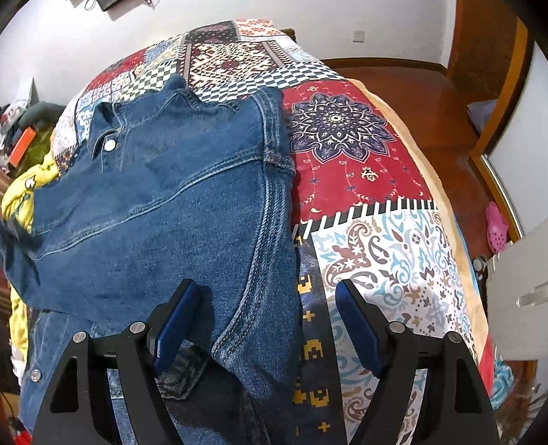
Query: Depth check: is the bed at (357, 163) in front of pixel (307, 122) from the camera's point of view? (Y/N)
Result: Y
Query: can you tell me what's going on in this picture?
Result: a pair of blue jeans is lying bunched up on a bed with a colorful patchwork-style cover, with black gripper fingers at the bottom and a wooden floor off to the right.
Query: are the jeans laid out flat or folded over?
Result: they're folded over on themselves and a bit rumpled.
Query: Estimate the real-world distance between the bed at (357, 163) and pixel (307, 122). Answer in inches. Just the number.
Result: 2.9
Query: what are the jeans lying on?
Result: a patterned bedspread
Query: Tell me the distance from the viewpoint to pixel (373, 113). Answer in inches. Just the number.
Result: 8.0
